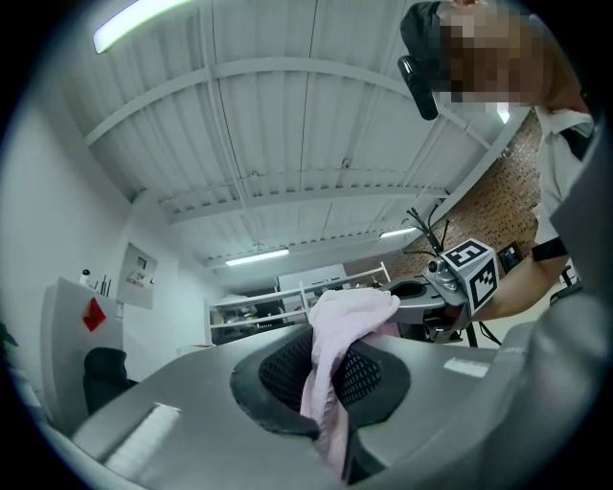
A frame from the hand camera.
How far does the spot at pixel [182, 278] lie from the point of view of this shot? Roughly is fine.
1.8 m
whats closer to the camera the spot at pixel [405, 143] or the spot at pixel [428, 324]
The spot at pixel [428, 324]
From the camera, how far is the spot at pixel [343, 171]? Roughly is fine.
1.8 m
Between the spot at pixel [257, 247] and the spot at pixel [198, 187], which is nearer the lens?
The spot at pixel [198, 187]
